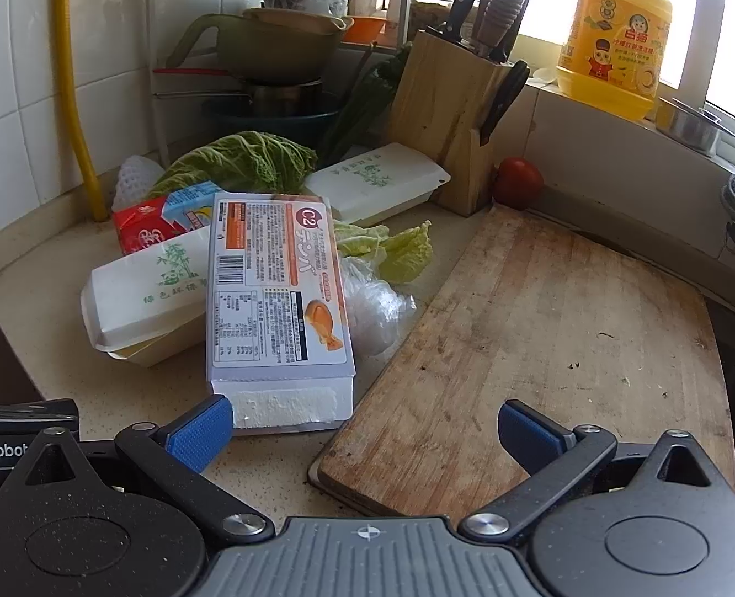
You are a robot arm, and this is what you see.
(1) The spot at (213, 433) and the spot at (625, 59): which of them is farther from the lens?
Solution: the spot at (625, 59)
(2) So how far is the spot at (213, 433) from the spot at (383, 118) (m)?
Solution: 0.449 metres
(3) Estimate the real-world distance between the spot at (625, 59) and the spot at (291, 77). Report lengths in m.
Solution: 0.411 metres
(4) Quick check: how far is the spot at (297, 150) from the spot at (579, 266) (m)?
Solution: 0.303 metres
(5) Is it the spot at (291, 77) or the spot at (579, 266) that's closer to the camera?
Solution: the spot at (579, 266)
(6) How far from the camera would you say the spot at (297, 150) is (m)?
Solution: 0.391 metres
(7) the depth at the spot at (383, 118) (m)?
Solution: 0.470 metres
(8) From this vantage point, how far off is the spot at (76, 77) (m)?
Solution: 0.330 metres
